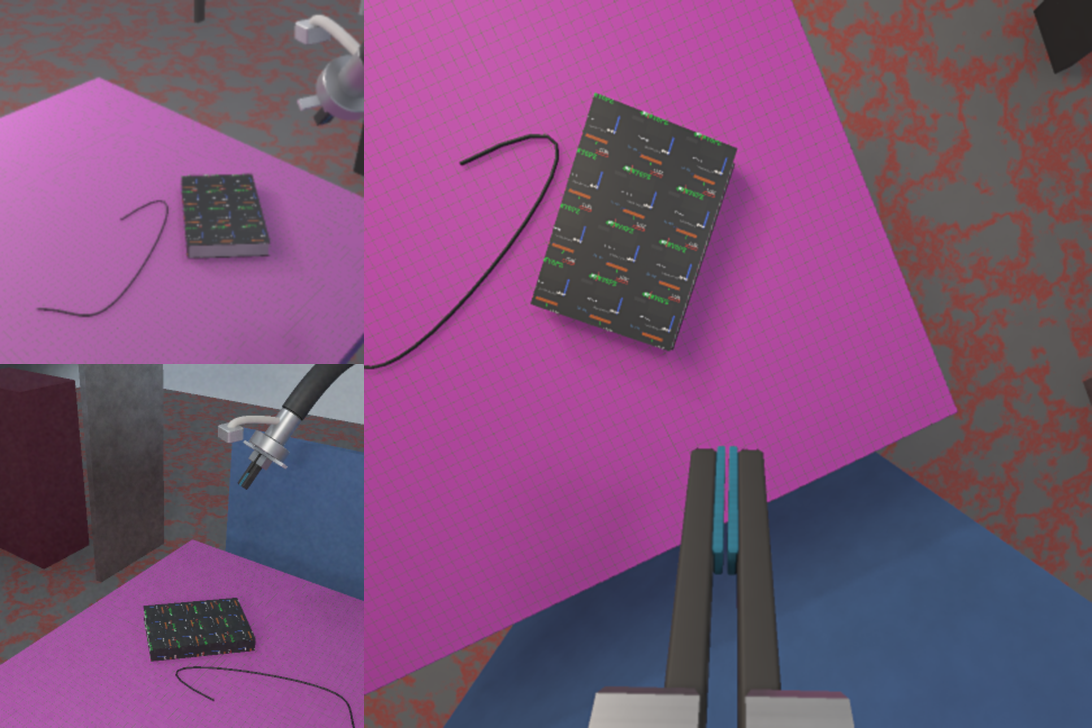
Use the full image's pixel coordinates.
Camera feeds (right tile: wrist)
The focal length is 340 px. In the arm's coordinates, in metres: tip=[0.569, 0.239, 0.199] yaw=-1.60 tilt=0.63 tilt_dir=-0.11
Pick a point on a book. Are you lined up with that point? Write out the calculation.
Book: at (634, 223)
Going straight down, the gripper lands at: (714, 371)
Offset right in the picture ~ -0.077 m
Offset up in the picture ~ 0.139 m
Picture right, in the arm's axes = (cos(yaw), sin(yaw)) = (cos(-1.60), sin(-1.60)) = (-0.029, -1.000)
Picture up, in the arm's axes = (-sin(yaw), cos(yaw)) = (1.000, -0.029)
Move = offset right * picture right + offset up * picture up = -0.077 * (-0.029, -1.000) + 0.139 * (1.000, -0.029) = (0.141, 0.073) m
Target = tip + move = (0.569, 0.239) + (0.141, 0.073) = (0.710, 0.312) m
Distance to move = sqrt(0.141**2 + 0.073**2) = 0.159 m
Lined up (within 0.02 m)? 0.159 >= 0.02, so no
